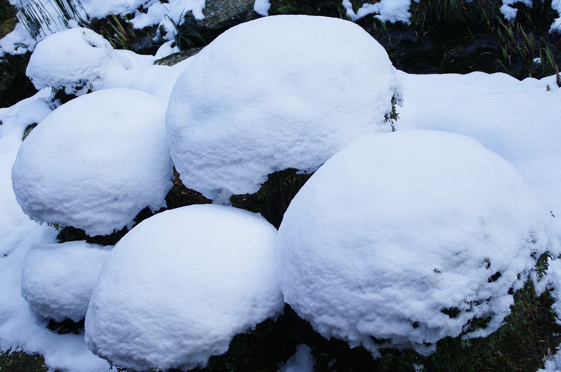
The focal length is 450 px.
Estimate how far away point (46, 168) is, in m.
1.828
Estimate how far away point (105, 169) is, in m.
1.830
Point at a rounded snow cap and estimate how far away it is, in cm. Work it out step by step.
Position in the image: (411, 240)
Edges: (279, 269), (548, 211)
Apparent size = √((548 − 279)² + (269 − 211)²) = 275 px
Real size ≈ 80.0 cm
Distance = focal length × real size / apparent size = 450 × 80.0 / 275 = 130.9 cm
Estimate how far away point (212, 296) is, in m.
1.472
